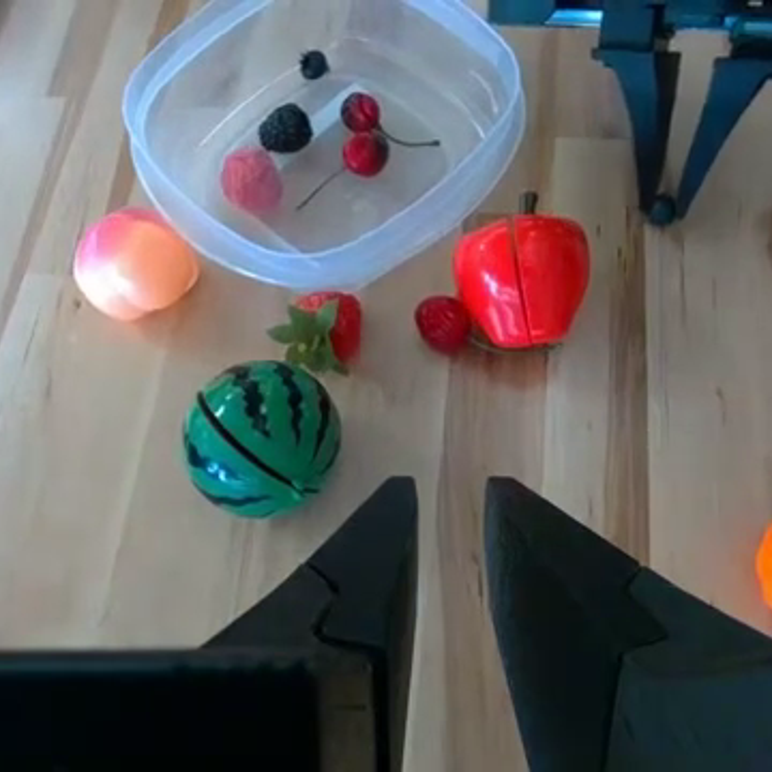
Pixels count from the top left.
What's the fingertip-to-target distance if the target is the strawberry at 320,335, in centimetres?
~20.2 centimetres
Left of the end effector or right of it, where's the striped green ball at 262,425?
left
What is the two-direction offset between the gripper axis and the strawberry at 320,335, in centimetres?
4.5 centimetres left; 2.4 centimetres down
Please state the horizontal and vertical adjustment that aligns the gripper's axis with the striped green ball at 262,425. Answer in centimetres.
6.0 centimetres left; 4.2 centimetres down
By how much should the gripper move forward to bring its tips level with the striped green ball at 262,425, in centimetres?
~13.5 centimetres
